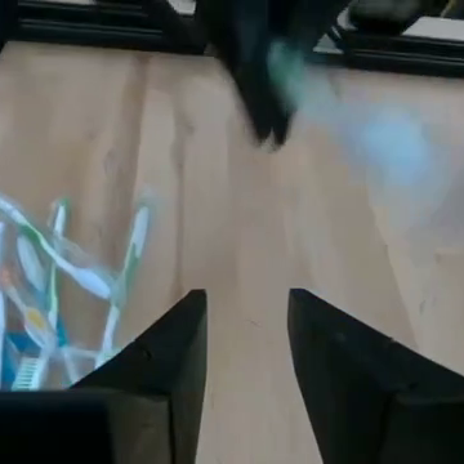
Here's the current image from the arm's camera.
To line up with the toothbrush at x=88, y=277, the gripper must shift left.
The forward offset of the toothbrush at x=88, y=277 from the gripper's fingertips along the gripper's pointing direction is 20.5 cm.
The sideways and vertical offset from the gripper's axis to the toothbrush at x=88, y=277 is 10.5 cm to the left and 9.5 cm down.
